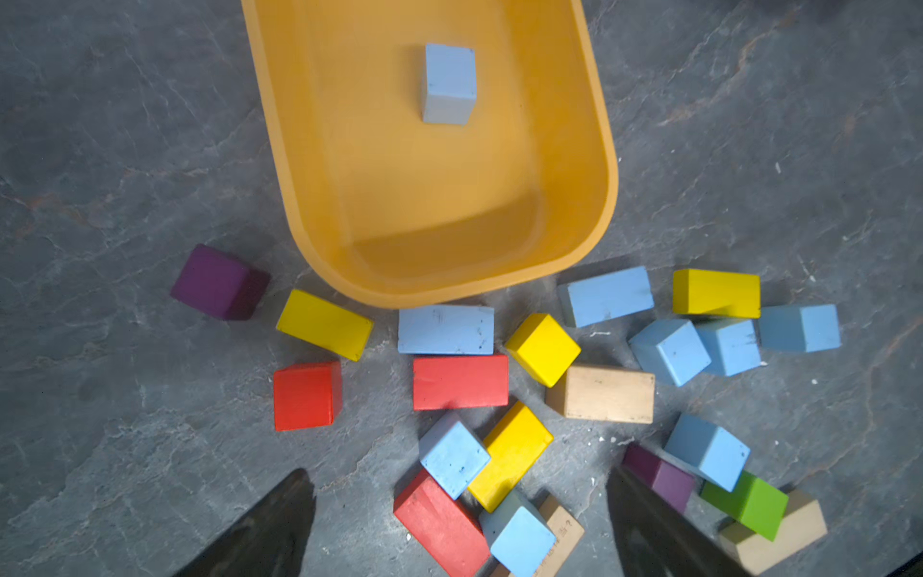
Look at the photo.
Which is more near to the fingers, the blue block at (613,295) or the light-blue cube at (703,445)?
=> the blue block
How far away along the pointing direction is the blue cube at (799,329) from the gripper fingertips? Round it.
=> 13 cm
Need the left-right offset of the blue cube at (799,329) wrt the fingertips. Round it.
=> right by 24 cm
